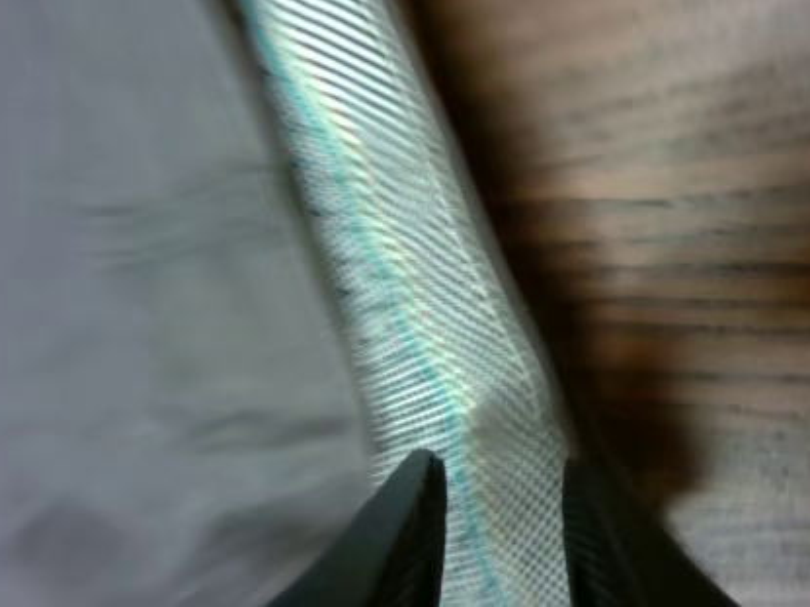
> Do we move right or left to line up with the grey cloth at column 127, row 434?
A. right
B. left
B.
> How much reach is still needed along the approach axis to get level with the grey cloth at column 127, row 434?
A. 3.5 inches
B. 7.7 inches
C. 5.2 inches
A.
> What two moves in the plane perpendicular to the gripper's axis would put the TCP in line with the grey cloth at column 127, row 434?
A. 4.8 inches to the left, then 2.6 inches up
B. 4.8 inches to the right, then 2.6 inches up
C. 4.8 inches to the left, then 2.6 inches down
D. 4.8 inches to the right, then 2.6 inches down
C.
